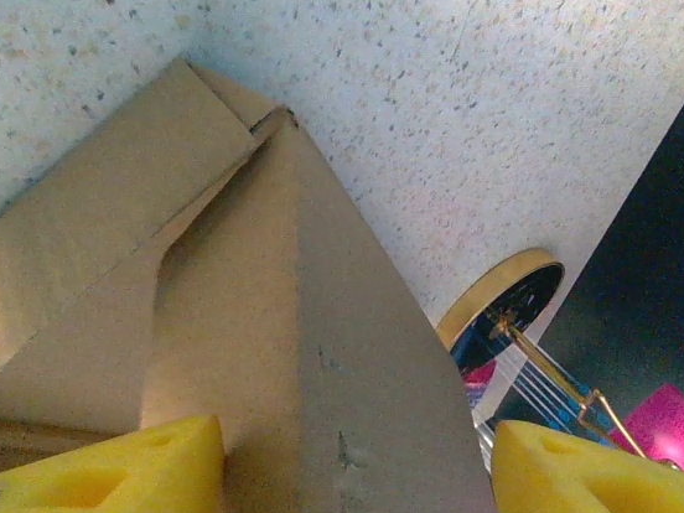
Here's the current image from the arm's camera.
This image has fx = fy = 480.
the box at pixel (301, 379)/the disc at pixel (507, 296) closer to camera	The box
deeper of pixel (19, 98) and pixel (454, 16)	Pixel (454, 16)
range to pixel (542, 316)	59cm
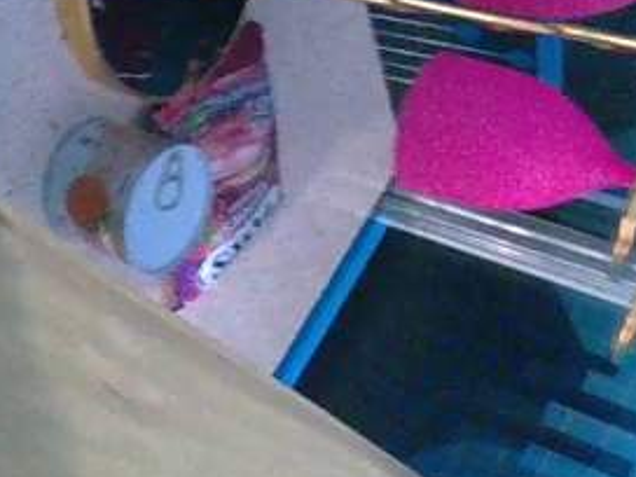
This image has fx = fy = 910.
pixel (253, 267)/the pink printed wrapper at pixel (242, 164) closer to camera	The pink printed wrapper at pixel (242, 164)
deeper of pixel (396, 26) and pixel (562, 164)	Pixel (396, 26)
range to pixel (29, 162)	48cm
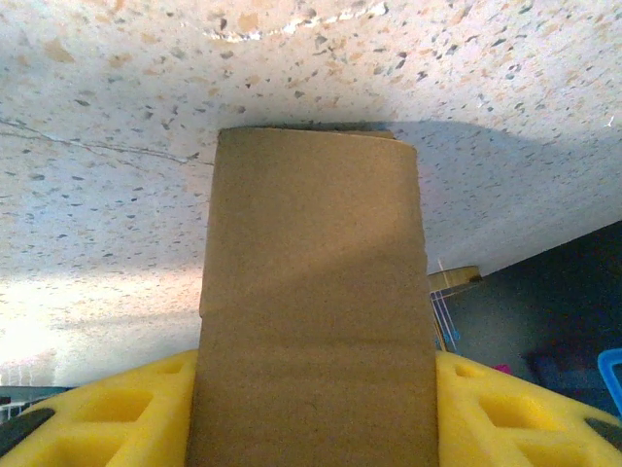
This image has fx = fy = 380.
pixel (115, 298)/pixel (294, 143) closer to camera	Pixel (294, 143)
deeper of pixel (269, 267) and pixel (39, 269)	Pixel (39, 269)
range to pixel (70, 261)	16cm
